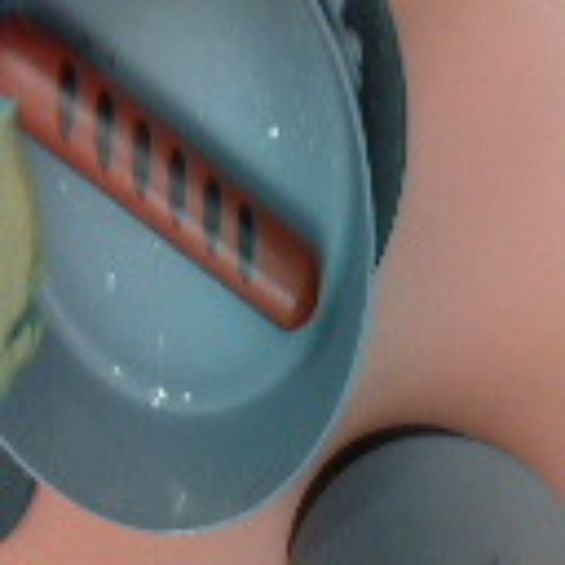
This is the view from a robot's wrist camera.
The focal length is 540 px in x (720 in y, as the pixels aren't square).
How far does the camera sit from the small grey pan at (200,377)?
17.2 centimetres.
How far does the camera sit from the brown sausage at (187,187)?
14.1 centimetres.
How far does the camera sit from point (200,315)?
16.7 centimetres.
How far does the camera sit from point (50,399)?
16.2 centimetres.
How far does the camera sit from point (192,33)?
14.3 centimetres.
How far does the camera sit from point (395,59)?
14.7 centimetres.
